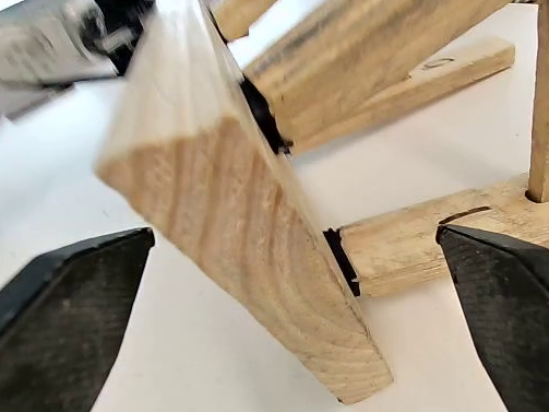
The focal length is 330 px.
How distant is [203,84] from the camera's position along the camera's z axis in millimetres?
77

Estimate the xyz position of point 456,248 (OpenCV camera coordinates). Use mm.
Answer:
(50, 12, 88)

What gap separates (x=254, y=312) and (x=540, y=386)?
0.214 feet

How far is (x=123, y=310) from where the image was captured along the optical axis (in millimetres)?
82

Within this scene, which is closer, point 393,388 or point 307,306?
point 307,306

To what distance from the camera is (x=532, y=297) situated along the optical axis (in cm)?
6.0

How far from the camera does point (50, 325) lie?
0.061m

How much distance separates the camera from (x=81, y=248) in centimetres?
7.3

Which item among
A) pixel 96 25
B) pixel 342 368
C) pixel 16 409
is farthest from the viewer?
pixel 96 25

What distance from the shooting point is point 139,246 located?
0.294 feet

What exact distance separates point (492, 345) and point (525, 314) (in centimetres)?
1.6

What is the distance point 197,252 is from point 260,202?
0.80 inches

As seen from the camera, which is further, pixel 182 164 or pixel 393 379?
pixel 393 379

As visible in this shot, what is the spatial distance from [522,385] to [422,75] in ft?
0.909

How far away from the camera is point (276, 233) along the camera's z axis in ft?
0.257

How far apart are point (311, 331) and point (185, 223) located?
5.5 centimetres

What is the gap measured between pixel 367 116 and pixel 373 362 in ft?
0.703

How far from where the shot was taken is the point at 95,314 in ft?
0.238

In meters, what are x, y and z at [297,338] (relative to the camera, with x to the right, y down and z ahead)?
(0.007, 0.042, 0.102)

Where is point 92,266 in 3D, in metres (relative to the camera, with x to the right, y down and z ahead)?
(-0.039, 0.013, 0.073)

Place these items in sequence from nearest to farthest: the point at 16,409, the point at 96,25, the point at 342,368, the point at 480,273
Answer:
the point at 16,409 < the point at 480,273 < the point at 342,368 < the point at 96,25

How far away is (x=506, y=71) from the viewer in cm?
27.8

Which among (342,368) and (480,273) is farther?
(342,368)
